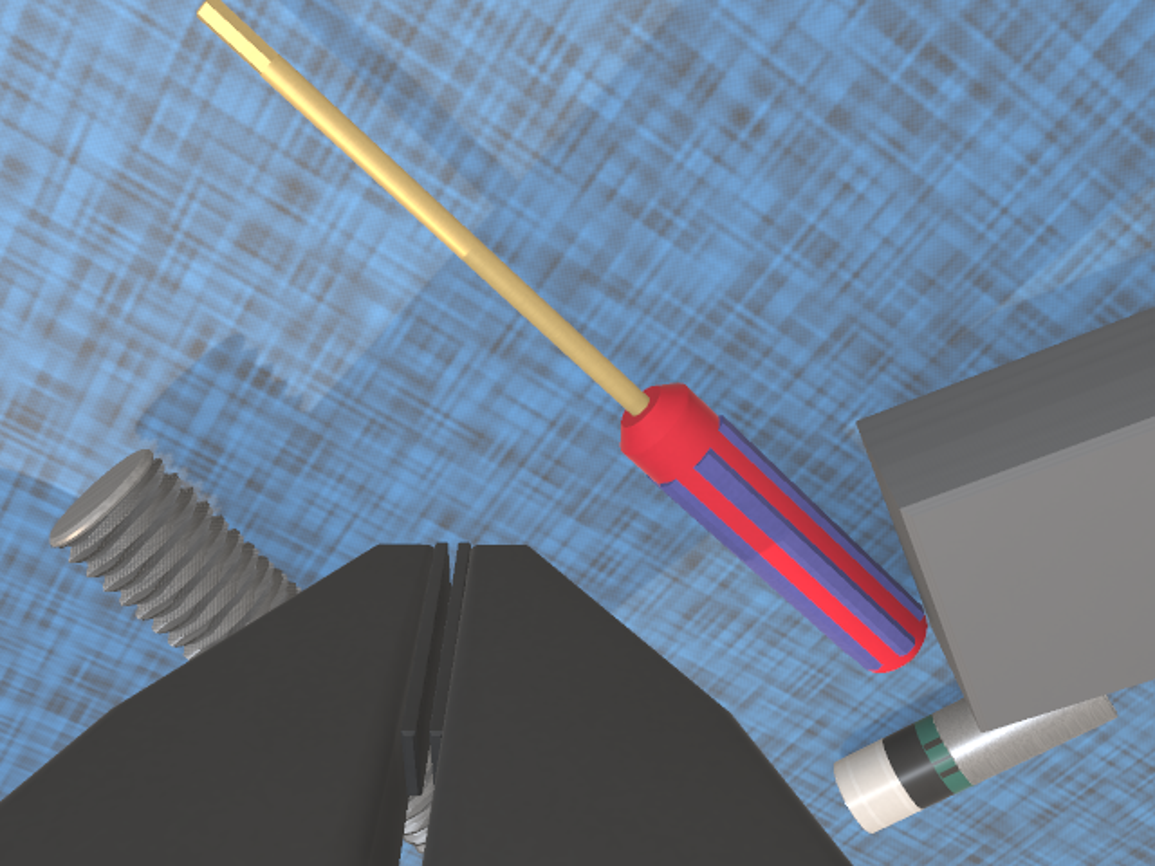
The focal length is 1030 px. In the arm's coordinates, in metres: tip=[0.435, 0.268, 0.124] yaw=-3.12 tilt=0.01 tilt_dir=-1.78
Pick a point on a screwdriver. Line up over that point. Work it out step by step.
Screwdriver: at (657, 421)
Spot straight below the gripper: (496, 293)
Gap right in the image ≈ 0.024 m
Gap up in the image ≈ -0.015 m
Image right, in the arm's axes = (cos(yaw), sin(yaw)) = (cos(-3.12), sin(-3.12)) = (-1.000, -0.022)
Image up, in the arm's axes = (-sin(yaw), cos(yaw)) = (0.022, -1.000)
Move = gap right × image right + gap up × image up = 0.024 × (-1.000, -0.022) + (-0.015) × (0.022, -1.000) = (-0.024, 0.014) m
Goal = tip + move = (0.435, 0.268) + (-0.024, 0.014) = (0.411, 0.282) m
Length of the move = √((-0.024)² + 0.014²) = 0.028 m
Lined up already (within 0.02 m)? 0.028 ≥ 0.02, so no
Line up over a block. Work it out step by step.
Block: at (1033, 520)
Spot straight below the gripper: (496, 293)
Gap right in the image ≈ 0.076 m
Gap up in the image ≈ -0.022 m
Image right, in the arm's axes = (cos(yaw), sin(yaw)) = (cos(-3.12), sin(-3.12)) = (-1.000, -0.022)
Image up, in the arm's axes = (-sin(yaw), cos(yaw)) = (0.022, -1.000)
Move = gap right × image right + gap up × image up = 0.076 × (-1.000, -0.022) + (-0.022) × (0.022, -1.000) = (-0.076, 0.020) m
Goal = tip + move = (0.435, 0.268) + (-0.076, 0.020) = (0.359, 0.288) m
Length of the move = √((-0.076)² + 0.020²) = 0.079 m
Lined up already (within 0.02 m)? 0.079 ≥ 0.02, so no
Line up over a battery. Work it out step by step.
Battery: at (950, 758)
Spot straight below the gripper: (496, 293)
Gap right in the image ≈ 0.080 m
Gap up in the image ≈ -0.085 m
Image right, in the arm's axes = (cos(yaw), sin(yaw)) = (cos(-3.12), sin(-3.12)) = (-1.000, -0.022)
Image up, in the arm's axes = (-sin(yaw), cos(yaw)) = (0.022, -1.000)
Move = gap right × image right + gap up × image up = 0.080 × (-1.000, -0.022) + (-0.085) × (0.022, -1.000) = (-0.082, 0.083) m
Goal = tip + move = (0.435, 0.268) + (-0.082, 0.083) = (0.353, 0.351) m
Length of the move = √((-0.082)² + 0.083²) = 0.117 m
Lined up already (within 0.02 m)? 0.117 ≥ 0.02, so no
